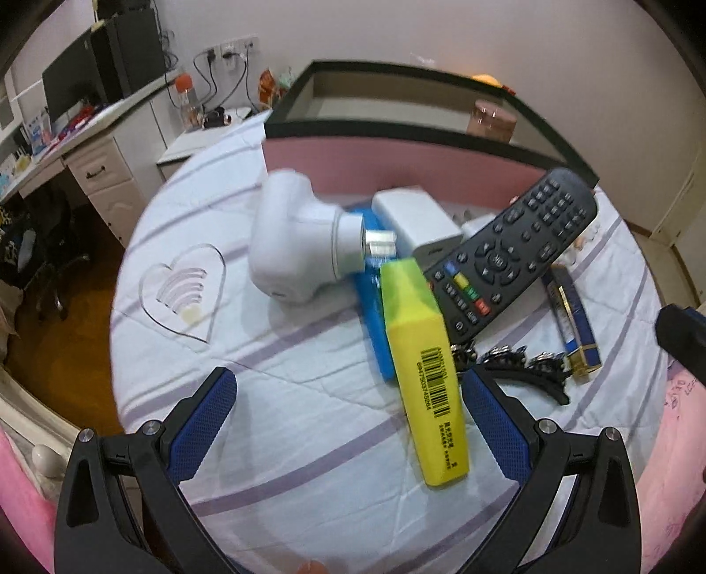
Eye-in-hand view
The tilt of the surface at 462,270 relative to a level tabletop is 25°.
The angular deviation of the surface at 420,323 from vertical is 79°.
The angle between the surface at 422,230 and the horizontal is 3°.
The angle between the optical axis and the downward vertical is 33°.
